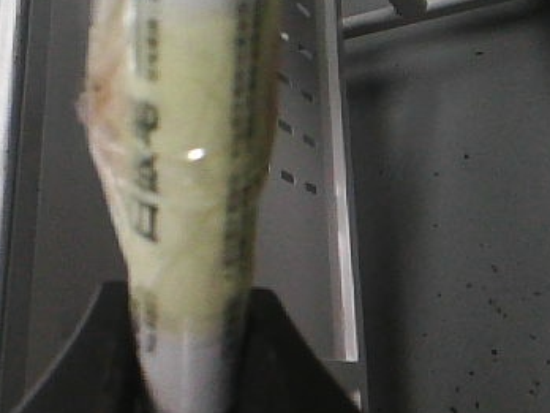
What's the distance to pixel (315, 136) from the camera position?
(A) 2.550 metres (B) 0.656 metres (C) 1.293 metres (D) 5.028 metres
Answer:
B
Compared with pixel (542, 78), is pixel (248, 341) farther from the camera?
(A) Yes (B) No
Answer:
B
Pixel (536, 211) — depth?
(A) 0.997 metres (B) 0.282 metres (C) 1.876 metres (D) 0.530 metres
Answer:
A
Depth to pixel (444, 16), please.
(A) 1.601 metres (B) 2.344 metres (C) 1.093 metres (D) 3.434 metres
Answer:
C
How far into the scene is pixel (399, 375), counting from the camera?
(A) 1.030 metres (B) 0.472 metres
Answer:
A
